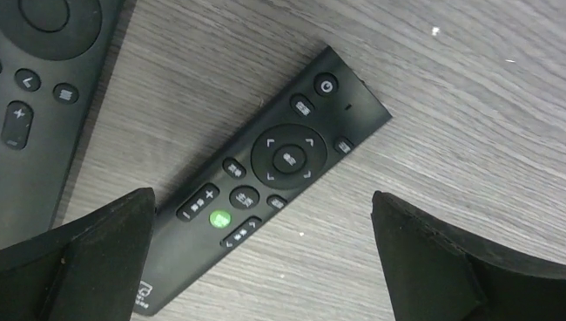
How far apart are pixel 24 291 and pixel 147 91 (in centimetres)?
8.8

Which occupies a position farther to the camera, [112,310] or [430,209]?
[430,209]

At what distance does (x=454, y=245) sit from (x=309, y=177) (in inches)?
2.74

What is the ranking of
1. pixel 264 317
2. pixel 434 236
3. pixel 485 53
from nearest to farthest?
1. pixel 434 236
2. pixel 485 53
3. pixel 264 317

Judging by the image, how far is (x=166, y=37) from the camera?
0.431ft

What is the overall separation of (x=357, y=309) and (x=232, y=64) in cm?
16.1

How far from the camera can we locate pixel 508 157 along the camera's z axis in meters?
0.179

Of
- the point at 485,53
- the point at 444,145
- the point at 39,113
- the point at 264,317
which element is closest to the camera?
the point at 39,113

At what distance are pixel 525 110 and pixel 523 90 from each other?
1.0 cm

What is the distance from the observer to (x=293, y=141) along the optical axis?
0.144m

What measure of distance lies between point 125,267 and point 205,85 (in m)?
0.070

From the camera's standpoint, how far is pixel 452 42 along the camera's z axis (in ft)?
0.479

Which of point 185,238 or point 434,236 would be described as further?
point 185,238

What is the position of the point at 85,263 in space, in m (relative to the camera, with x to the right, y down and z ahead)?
(-0.050, 0.026, 0.093)

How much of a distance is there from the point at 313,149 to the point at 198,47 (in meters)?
0.057

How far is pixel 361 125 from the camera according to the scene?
0.145m

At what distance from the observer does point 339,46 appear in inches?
5.56

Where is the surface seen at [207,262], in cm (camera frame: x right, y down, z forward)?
(-3.5, 4.6, 17.1)

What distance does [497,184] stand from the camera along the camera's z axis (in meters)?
0.187

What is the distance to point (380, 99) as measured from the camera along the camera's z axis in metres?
0.155

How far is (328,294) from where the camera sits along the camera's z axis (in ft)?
0.698

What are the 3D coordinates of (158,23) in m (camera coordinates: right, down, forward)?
(-0.044, -0.048, 0.129)

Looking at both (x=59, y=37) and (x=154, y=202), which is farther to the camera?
(x=154, y=202)
